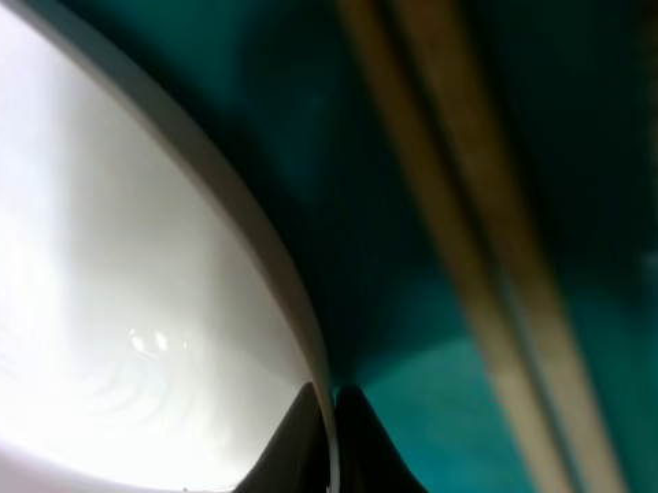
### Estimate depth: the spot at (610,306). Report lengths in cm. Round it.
about 8 cm

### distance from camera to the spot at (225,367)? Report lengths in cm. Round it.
about 11 cm

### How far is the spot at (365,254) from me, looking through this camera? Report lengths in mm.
about 85 mm

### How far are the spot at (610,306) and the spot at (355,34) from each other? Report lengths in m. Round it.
about 0.06 m

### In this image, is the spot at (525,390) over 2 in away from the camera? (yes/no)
yes

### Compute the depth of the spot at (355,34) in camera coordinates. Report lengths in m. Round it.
about 0.07 m

